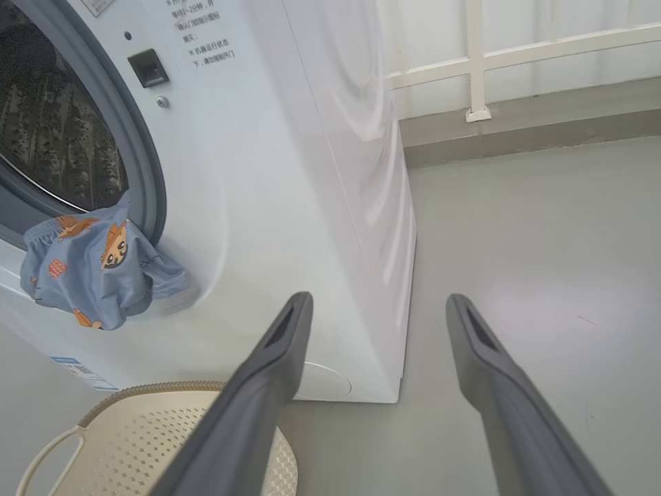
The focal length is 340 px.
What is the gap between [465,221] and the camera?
66.9 cm

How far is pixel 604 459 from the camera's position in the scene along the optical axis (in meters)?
0.315

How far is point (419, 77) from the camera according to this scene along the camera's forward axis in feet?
2.605

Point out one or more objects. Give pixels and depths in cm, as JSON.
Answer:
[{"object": "white railing", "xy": [480, 62], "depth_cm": 74.7}]

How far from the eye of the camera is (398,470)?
15.19 inches

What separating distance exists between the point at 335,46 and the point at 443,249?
447mm

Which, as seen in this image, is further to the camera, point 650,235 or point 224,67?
point 650,235

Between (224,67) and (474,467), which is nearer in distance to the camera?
(224,67)

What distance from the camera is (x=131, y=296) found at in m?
0.327

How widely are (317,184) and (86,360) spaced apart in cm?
50.7

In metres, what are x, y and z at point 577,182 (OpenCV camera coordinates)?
(0.517, -0.137, 0.644)

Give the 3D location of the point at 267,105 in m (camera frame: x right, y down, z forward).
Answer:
(-0.037, -0.086, 0.205)

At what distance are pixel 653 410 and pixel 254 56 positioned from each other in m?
0.517

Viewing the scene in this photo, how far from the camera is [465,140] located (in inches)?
31.43

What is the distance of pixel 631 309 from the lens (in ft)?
1.374

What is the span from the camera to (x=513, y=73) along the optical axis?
0.821 m

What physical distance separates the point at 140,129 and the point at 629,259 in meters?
0.661

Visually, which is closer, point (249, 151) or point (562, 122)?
point (249, 151)
